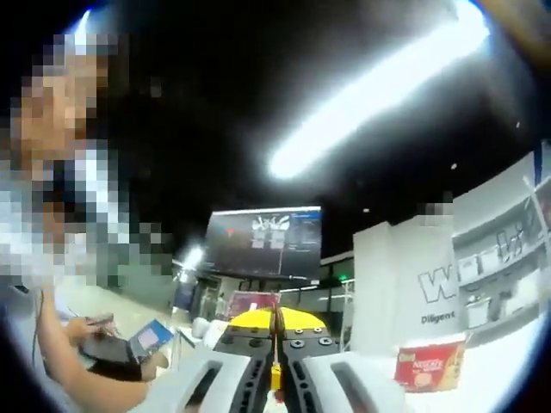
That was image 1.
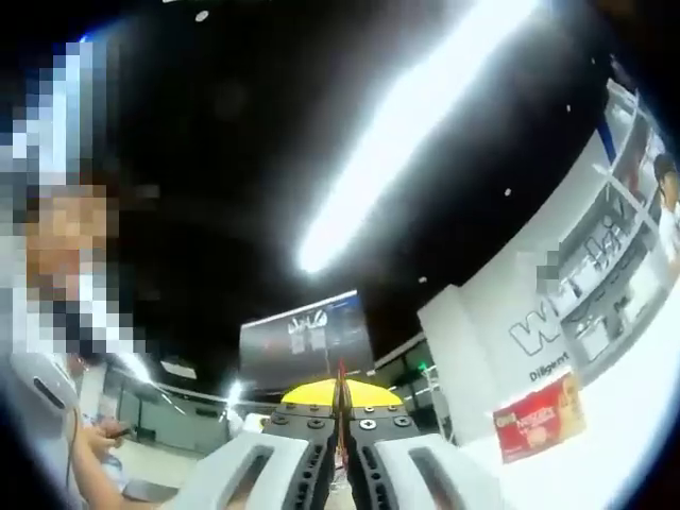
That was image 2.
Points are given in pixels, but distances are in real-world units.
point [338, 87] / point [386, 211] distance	1.2 m
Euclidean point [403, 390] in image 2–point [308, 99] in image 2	4.3 m
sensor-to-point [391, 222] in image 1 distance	2.6 m
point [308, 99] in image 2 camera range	1.3 m
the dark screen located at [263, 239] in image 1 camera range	0.8 m
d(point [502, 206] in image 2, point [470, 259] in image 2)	0.8 m
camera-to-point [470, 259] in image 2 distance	2.6 m
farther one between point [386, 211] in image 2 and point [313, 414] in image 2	point [386, 211] in image 2
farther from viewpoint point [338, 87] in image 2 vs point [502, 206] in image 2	point [502, 206] in image 2
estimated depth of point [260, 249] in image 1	0.8 m
